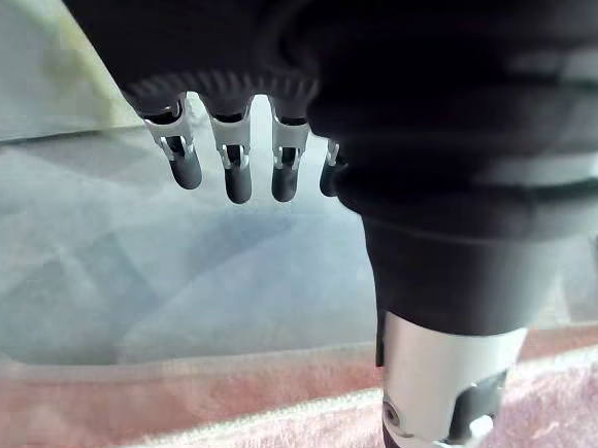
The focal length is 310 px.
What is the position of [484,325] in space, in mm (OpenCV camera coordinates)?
(34, 19, 56)

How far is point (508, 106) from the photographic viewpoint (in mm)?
42

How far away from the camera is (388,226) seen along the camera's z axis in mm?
58

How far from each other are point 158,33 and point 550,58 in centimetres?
7.2

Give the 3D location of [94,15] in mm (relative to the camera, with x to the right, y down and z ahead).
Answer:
(-42, -43, 66)

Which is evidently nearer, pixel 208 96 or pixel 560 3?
pixel 560 3

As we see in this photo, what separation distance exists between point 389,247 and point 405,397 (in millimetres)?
38

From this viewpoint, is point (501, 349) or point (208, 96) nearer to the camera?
point (501, 349)

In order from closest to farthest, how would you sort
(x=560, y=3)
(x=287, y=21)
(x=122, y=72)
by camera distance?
(x=560, y=3) < (x=287, y=21) < (x=122, y=72)

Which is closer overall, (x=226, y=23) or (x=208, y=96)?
(x=226, y=23)

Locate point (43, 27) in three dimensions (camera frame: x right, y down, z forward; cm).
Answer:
(-10.4, -8.0, 13.0)

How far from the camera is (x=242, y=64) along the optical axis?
0.077 metres

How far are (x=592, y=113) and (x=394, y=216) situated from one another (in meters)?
0.031

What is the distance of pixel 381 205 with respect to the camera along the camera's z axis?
5.6 cm

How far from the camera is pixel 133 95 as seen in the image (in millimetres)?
95

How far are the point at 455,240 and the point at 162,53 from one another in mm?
77

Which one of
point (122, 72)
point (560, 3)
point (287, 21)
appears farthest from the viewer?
point (122, 72)

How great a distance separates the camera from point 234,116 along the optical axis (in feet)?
0.405

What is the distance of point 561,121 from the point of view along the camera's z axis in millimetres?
44

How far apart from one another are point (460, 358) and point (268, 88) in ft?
0.256

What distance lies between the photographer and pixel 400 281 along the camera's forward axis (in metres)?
0.061

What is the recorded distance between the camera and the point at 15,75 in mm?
147

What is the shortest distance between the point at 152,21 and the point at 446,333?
8.7cm
